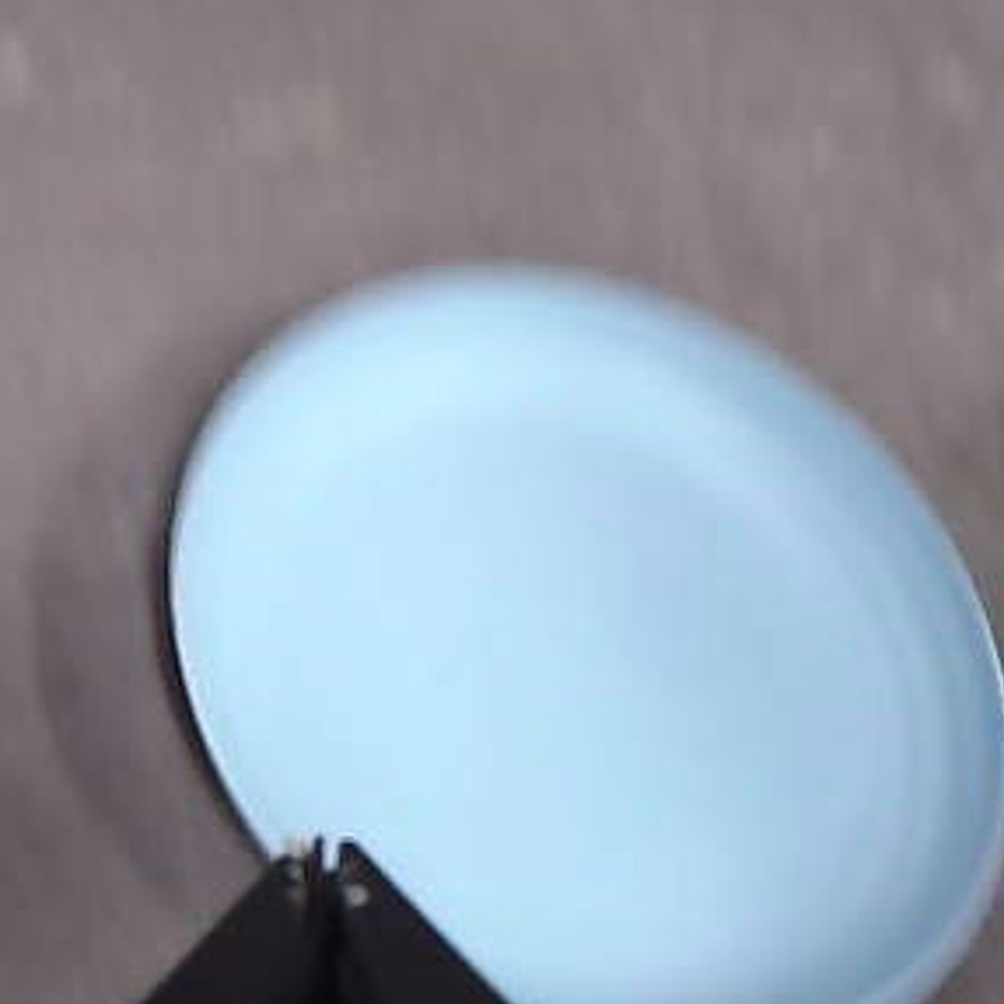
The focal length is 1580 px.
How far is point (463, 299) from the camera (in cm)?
40.0
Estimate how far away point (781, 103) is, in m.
0.51
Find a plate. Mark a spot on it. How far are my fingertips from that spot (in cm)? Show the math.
Where the fingertips would meet: at (322, 896), depth ≈ 13.3 cm
Plate: at (564, 610), depth ≈ 38.5 cm
Forward = object depth - fingertip depth = 38.5 - 13.3 = 25.2 cm
Right of the fingertips ≈ 5.9 cm
Down from the fingertips ≈ -1.9 cm
Total distance = √(forward² + right² + down²) = √(25.2² + 5.9² + (-1.9)²) = 26.0 cm
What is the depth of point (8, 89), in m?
0.43
